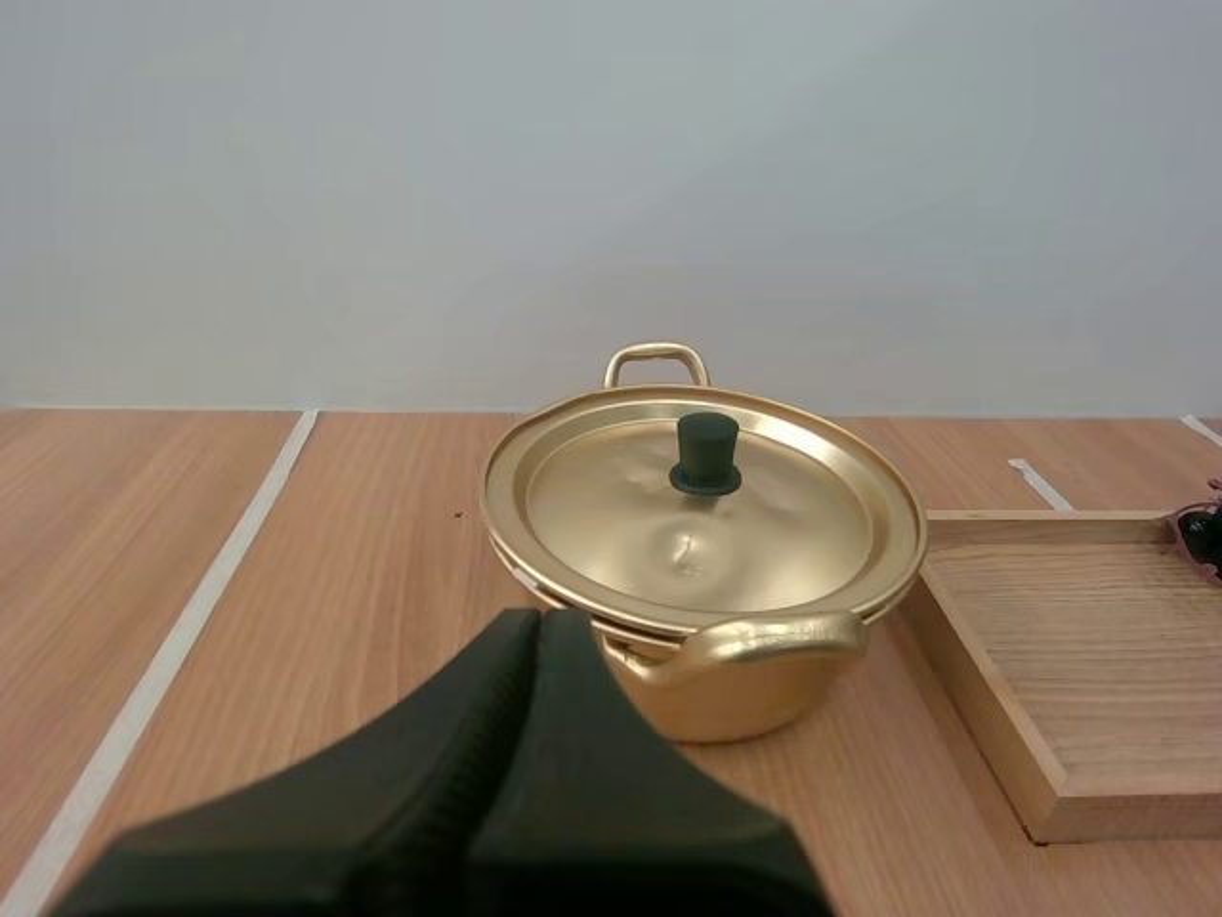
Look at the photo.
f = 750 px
Input: Give me the width of the black knob near [705, 457], please. Reply in plain English.
Output: I'd say 20 millimeters.
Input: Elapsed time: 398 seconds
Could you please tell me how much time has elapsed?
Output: 398 seconds
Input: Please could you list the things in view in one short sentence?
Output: In view are a lidded gold-coloured pot, a wooden tray, strips of pale tape, part of a pinkish and dark object at the right edge, and dark gripper fingers.
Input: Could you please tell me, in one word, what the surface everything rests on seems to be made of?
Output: Wood
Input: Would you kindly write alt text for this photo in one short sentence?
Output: A gold-coloured pot with a dark-knobbed lid sits on a wood-look table beside a shallow wooden tray.
Input: For this image, determine the depth of the black knob near [705, 457]. Reply in plain English.
Output: Close to 273 millimeters.
